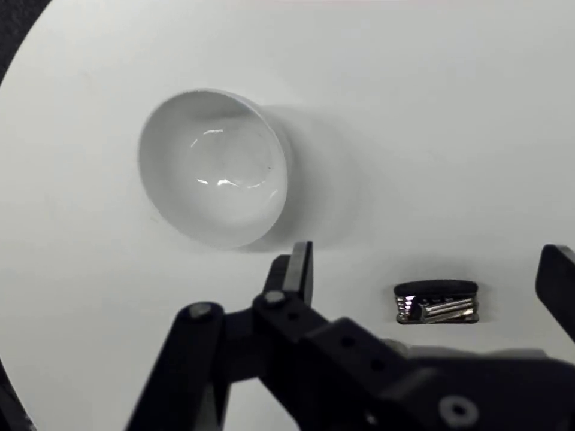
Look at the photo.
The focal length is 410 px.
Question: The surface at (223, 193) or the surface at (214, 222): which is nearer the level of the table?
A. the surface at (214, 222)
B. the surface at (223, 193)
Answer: B. the surface at (223, 193)

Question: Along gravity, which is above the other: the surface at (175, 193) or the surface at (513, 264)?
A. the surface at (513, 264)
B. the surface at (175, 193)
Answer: B. the surface at (175, 193)

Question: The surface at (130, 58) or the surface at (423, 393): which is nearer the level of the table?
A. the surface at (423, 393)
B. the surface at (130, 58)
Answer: B. the surface at (130, 58)

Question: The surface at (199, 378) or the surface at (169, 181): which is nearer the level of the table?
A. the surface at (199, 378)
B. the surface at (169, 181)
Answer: B. the surface at (169, 181)

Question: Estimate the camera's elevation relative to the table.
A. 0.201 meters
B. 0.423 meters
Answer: B. 0.423 meters

